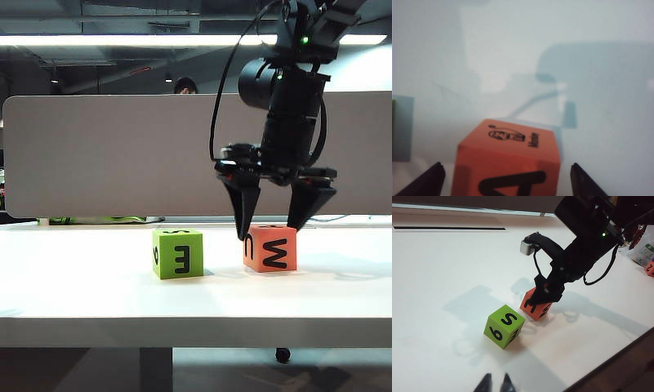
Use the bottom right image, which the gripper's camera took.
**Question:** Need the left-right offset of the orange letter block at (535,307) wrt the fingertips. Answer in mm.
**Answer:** From here, 45 mm to the right.

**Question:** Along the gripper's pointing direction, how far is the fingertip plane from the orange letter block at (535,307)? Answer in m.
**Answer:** Looks like 0.318 m.

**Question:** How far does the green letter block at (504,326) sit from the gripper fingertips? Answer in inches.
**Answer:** 10.1 in, roughly.

